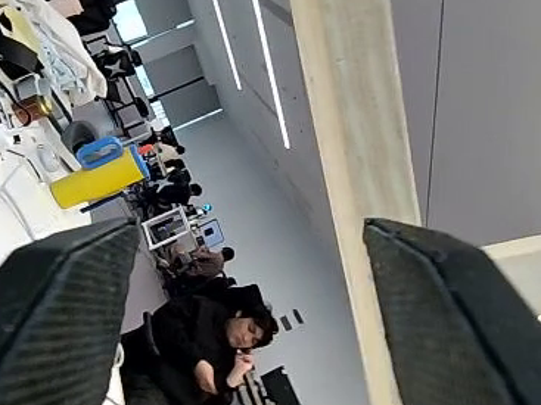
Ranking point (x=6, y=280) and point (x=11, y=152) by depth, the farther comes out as point (x=11, y=152).
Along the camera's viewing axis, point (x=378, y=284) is 9 cm out.
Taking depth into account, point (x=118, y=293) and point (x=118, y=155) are 95 cm apart.
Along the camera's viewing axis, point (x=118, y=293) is 9 cm out.
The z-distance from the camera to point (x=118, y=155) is 98 cm.
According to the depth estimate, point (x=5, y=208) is 70 cm from the camera.
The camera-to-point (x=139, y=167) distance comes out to 100 cm.
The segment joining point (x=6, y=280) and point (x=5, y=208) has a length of 74 cm.
